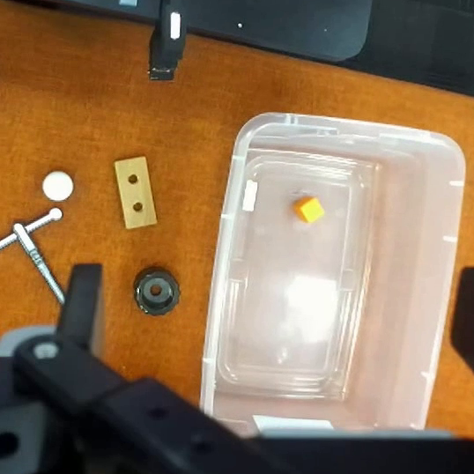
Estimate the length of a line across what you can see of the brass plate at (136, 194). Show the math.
True size ≈ 8.8 cm
Edge pixels: (129, 159), (141, 227)
Size in the image = √((141 - 129)² + (227 - 159)²) = 69 px
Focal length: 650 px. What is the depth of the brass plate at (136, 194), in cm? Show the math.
Depth = focal length × true size / size in the image = 650 × 8.8 / 69 = 82.9 cm
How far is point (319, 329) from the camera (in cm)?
88.1
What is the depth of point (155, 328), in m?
0.857
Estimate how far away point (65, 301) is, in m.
0.137
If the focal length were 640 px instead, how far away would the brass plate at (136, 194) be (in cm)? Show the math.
Depth = focal length × true size / size in the image = 640 × 8.8 / 69 = 81.6 cm
